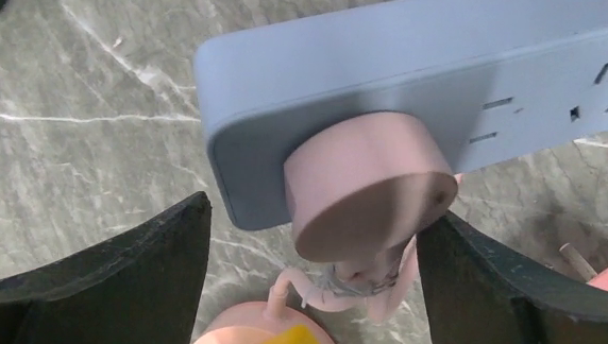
Q1. Depth-wise, point (490, 195) or point (173, 278): which comes first?
A1. point (173, 278)

Q2. Looking at this photo, is point (253, 218) or point (32, 104) farther from where the picture was taken?
A2. point (32, 104)

Q3. Tell me the distance between the camera and point (367, 273). No need to be exact.
A3. 127 mm

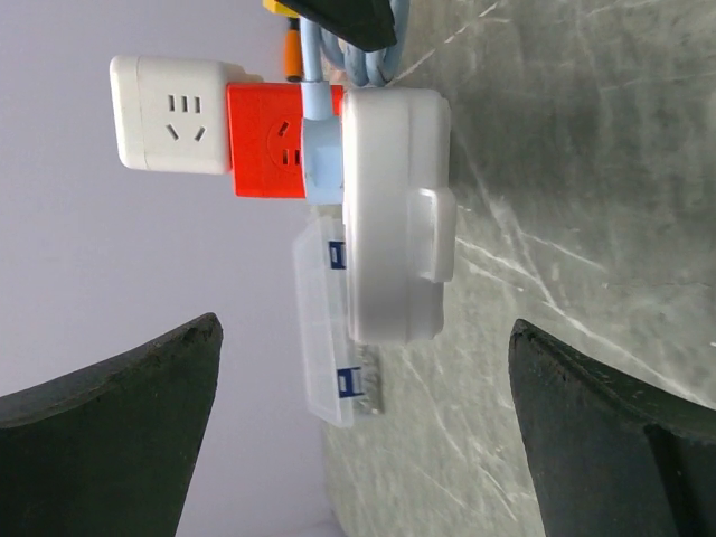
Q4. Depth-wise, point (321, 355) or point (52, 205): which comes first?
A4. point (321, 355)

Q5. Looking at this photo, is point (715, 421) or point (627, 281) farther from where the picture was taken?
A5. point (627, 281)

Q6. Tell me the distance between the camera and point (260, 272). No need to be exact.
A6. 669 mm

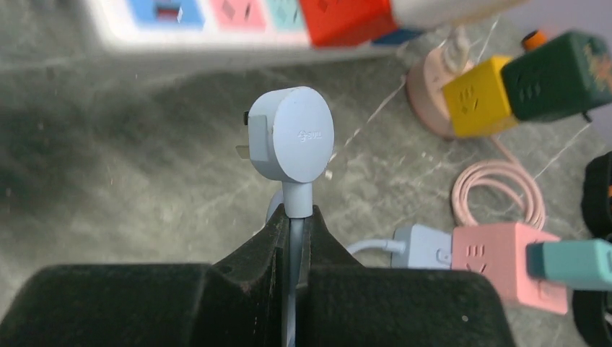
Q7. Depth-wise, point (57, 204) or point (179, 318): which comes first?
A7. point (179, 318)

Q8. Looking at this photo, is point (508, 147) or point (133, 152) farther from where the picture was taken?
A8. point (508, 147)

Q9. Tell me the distance between the camera and point (372, 259). No need to be exact.
A9. 276 mm

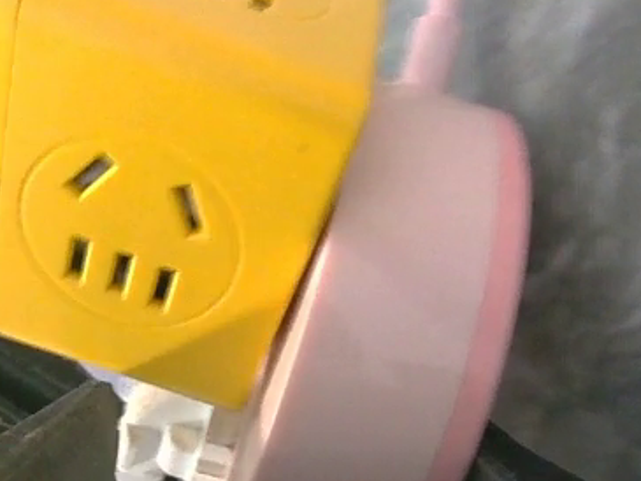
Q10. Depth-wise, point (28, 39) or point (534, 51): which comes first?
A10. point (28, 39)

Q11. Looking at this photo, is point (201, 408) or point (64, 253) farther from where the picture was taken?
A11. point (201, 408)

Q12. Tell me the distance between the camera and point (603, 146). No need to be exact.
A12. 133 mm

